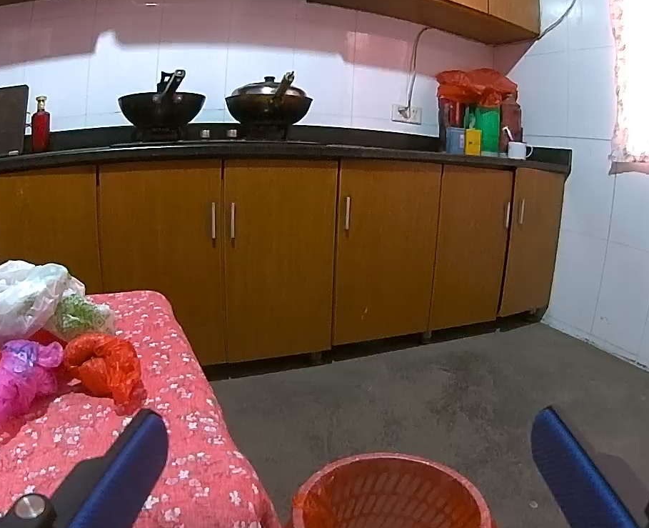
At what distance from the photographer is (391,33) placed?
193.6cm

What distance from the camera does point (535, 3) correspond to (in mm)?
1778

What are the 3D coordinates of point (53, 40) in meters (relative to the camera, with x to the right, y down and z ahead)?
(-1.122, -0.931, 1.380)

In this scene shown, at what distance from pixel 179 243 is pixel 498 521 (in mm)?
1126

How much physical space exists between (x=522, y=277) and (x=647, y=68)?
110.4 centimetres

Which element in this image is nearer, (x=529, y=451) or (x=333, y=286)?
(x=529, y=451)

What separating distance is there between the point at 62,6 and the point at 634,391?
2731 millimetres

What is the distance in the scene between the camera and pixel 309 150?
52.63 inches

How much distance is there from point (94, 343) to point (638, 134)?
190.2 cm

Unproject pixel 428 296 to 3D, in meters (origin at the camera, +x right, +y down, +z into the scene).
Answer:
(0.397, 0.122, 1.650)

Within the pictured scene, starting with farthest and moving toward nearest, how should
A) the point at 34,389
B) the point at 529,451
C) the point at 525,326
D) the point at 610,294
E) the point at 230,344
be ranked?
the point at 525,326, the point at 610,294, the point at 230,344, the point at 529,451, the point at 34,389

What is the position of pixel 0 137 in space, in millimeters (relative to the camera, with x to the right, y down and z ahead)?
(-1293, -521, 1340)

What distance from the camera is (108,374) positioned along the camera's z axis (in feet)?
1.241

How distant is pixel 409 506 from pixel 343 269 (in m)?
0.928

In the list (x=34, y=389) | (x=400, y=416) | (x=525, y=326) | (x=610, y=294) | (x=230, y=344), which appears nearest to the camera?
(x=34, y=389)

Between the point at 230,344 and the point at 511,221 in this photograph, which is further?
the point at 511,221

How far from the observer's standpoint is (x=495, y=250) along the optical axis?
173.1 centimetres

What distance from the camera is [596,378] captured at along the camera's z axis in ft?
4.596

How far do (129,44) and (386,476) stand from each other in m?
1.773

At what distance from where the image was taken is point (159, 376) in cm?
44.8

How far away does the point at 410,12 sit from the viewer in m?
1.815

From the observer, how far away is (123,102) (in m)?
1.300

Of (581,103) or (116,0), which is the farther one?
(581,103)
